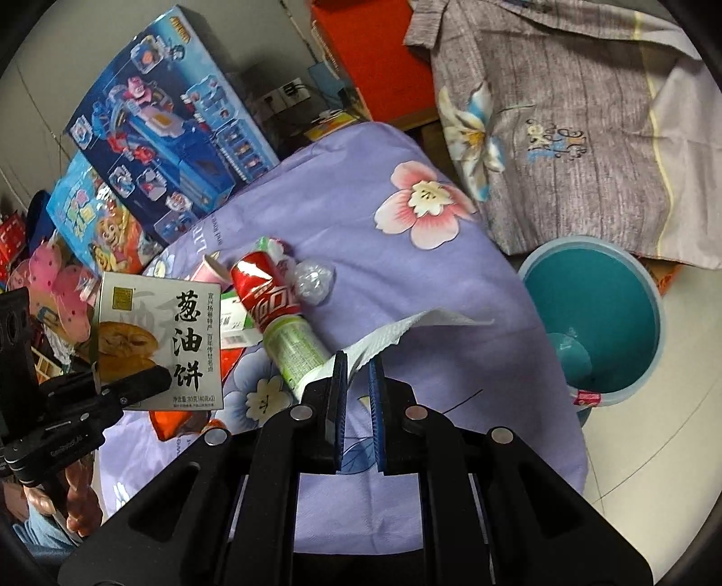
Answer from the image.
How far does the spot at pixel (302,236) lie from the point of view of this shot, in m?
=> That's 0.424 meters.
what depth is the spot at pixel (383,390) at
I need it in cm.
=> 9.3 centimeters, roughly.
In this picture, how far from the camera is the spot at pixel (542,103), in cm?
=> The camera is 36.1 centimeters from the spot at pixel (542,103).
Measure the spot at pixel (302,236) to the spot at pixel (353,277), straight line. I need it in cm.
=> 14.2 centimeters
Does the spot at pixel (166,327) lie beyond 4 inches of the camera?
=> Yes
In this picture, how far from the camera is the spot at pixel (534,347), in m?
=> I'd estimate 0.199 meters.
